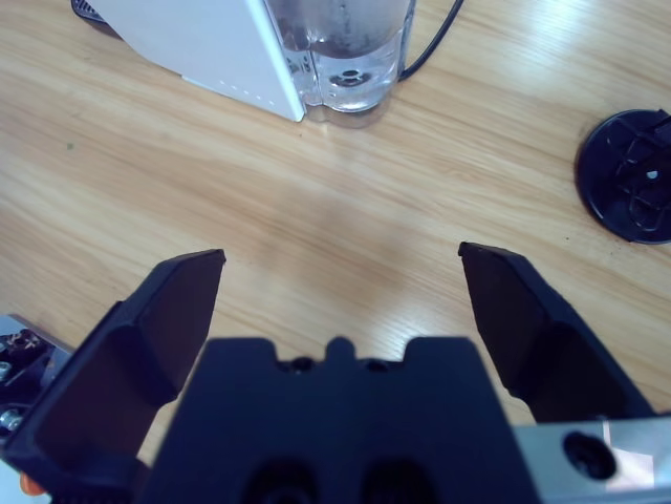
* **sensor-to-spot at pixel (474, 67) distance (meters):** 0.27
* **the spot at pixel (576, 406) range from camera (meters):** 0.07
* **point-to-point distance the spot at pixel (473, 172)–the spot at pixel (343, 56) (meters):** 0.14
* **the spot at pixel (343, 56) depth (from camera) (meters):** 0.19
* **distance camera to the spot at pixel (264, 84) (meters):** 0.23
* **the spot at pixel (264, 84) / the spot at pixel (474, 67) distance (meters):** 0.18
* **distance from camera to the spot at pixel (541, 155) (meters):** 0.26
